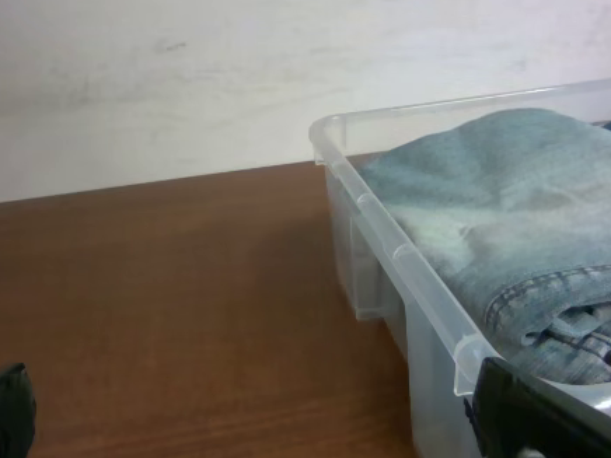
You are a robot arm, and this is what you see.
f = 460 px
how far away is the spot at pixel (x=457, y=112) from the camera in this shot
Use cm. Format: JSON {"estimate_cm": 38.4}
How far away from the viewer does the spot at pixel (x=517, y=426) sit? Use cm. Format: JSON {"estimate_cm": 8.5}
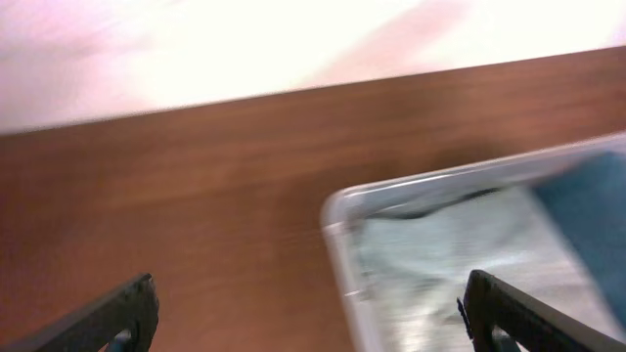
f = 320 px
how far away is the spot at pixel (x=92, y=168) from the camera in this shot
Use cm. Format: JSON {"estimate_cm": 44.4}
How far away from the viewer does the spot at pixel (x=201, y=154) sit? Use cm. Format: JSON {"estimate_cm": 45.8}
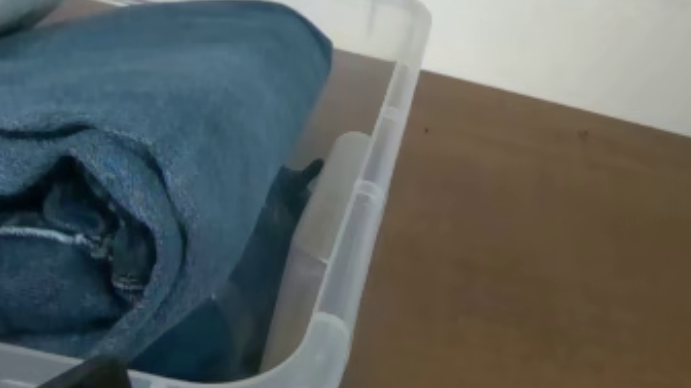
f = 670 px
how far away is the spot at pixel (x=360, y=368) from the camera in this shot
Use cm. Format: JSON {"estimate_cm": 32.2}
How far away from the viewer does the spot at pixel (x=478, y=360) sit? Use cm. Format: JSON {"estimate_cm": 33.3}
